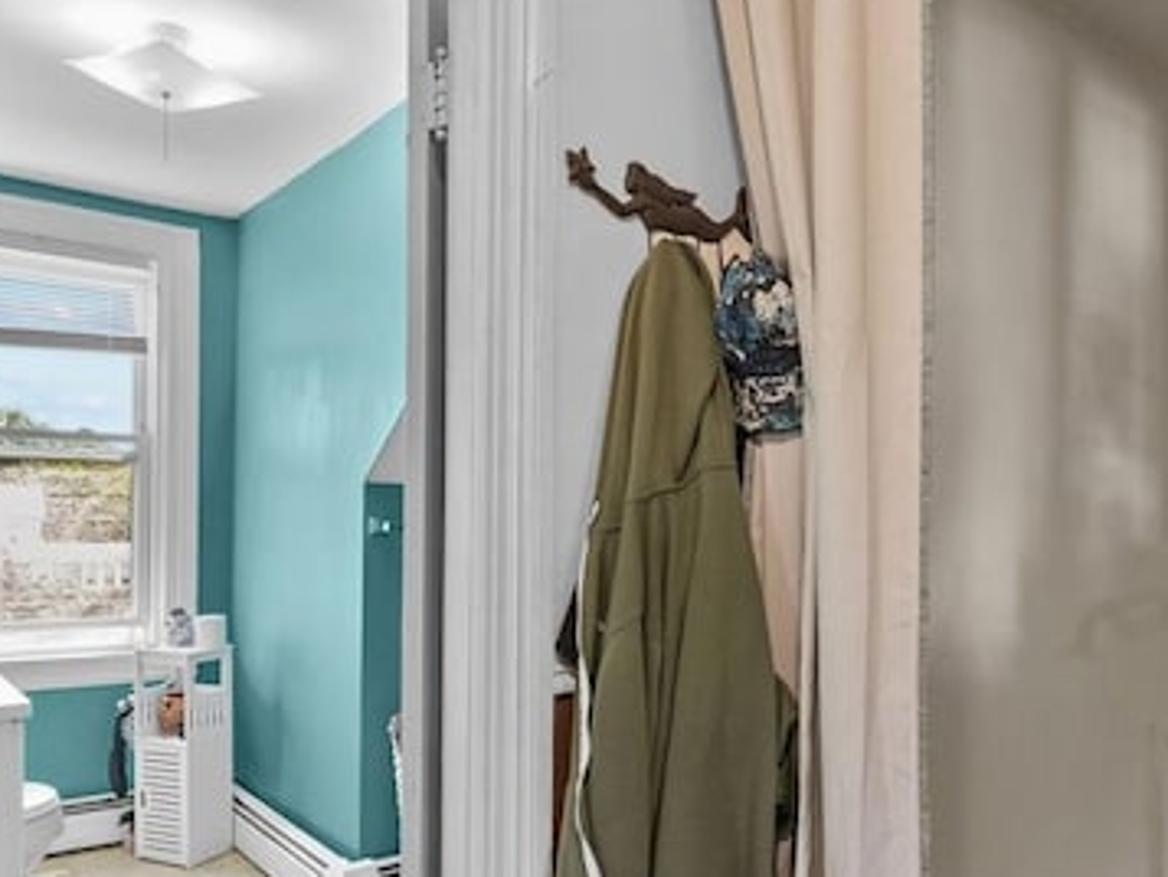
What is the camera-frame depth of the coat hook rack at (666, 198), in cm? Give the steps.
Edges: (566, 177), (750, 224)
Actual size parallel to the image plane ≈ 25.9 cm
Size in pixels = √((750 − 566)² + (224 − 177)²) = 190 px
Focal length ≈ 1000 px
Distance from the camera = focal length × actual size / size in pixels = 1000 × 25.9 / 190 = 136.3 cm
